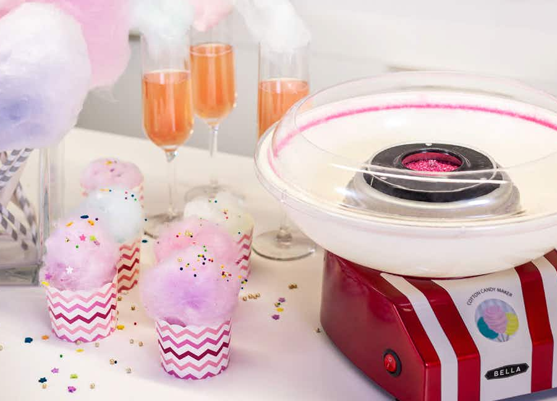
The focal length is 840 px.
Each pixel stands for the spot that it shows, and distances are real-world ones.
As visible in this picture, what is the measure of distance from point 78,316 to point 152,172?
0.58 meters

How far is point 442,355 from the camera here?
3.10ft

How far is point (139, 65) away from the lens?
227cm

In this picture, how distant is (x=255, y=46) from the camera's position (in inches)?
82.8

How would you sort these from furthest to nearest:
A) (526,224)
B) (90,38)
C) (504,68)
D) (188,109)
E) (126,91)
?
(126,91) → (504,68) → (188,109) → (90,38) → (526,224)

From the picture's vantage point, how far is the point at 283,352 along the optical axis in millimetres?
1099

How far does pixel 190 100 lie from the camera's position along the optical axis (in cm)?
137

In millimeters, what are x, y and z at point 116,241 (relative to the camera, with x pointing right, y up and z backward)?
(-224, -57, -1163)

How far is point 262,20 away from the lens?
4.31 feet

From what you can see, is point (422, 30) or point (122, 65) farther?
point (422, 30)

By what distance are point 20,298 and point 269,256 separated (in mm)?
381

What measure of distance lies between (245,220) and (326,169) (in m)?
0.27

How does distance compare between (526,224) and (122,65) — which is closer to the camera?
(526,224)

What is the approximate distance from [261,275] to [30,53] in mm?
497

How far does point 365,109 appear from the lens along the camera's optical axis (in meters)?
1.22

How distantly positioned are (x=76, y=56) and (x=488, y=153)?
22.3 inches

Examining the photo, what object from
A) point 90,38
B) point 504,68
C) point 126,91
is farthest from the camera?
point 126,91

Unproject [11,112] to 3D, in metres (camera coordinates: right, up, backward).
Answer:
(-0.32, 0.11, -1.00)

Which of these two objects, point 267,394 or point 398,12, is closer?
point 267,394

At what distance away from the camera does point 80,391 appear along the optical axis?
1.01 metres

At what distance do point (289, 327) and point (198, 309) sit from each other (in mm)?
212

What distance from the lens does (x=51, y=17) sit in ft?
3.25

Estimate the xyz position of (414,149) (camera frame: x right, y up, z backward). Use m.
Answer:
(0.18, 0.07, -1.09)
